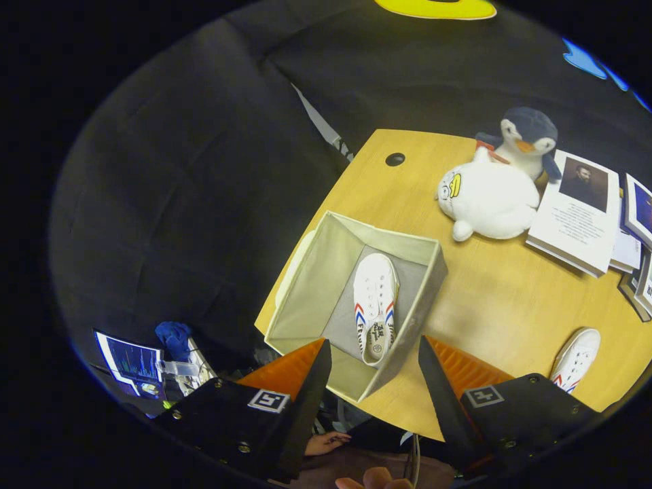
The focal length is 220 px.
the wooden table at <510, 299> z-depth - 11.0 in.
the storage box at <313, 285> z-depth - 15.4 in.
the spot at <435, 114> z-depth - 19.6 in.
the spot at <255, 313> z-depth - 41.5 in.
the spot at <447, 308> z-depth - 13.7 in.
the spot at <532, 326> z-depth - 9.2 in.
